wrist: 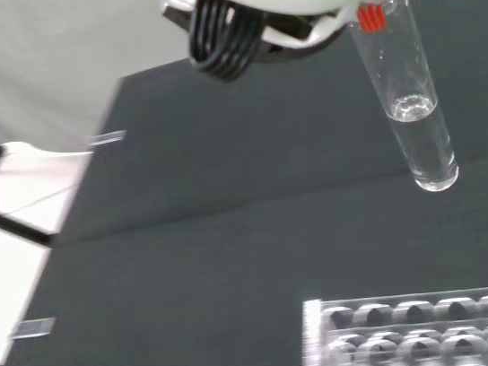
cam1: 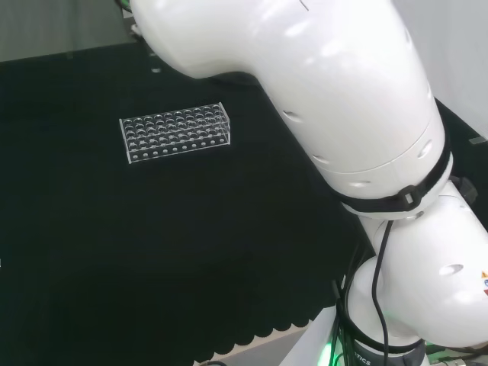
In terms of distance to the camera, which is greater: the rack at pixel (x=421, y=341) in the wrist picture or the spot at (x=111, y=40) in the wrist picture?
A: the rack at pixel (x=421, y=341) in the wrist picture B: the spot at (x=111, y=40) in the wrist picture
B
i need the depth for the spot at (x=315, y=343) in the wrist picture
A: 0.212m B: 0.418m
B
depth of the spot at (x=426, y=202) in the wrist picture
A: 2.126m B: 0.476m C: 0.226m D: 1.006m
B
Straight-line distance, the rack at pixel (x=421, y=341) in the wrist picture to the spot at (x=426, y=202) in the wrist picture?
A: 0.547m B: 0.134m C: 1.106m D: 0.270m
B
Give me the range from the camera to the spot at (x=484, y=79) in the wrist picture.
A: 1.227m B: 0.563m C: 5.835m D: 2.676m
B
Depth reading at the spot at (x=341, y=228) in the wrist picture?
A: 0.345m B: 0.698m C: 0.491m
C
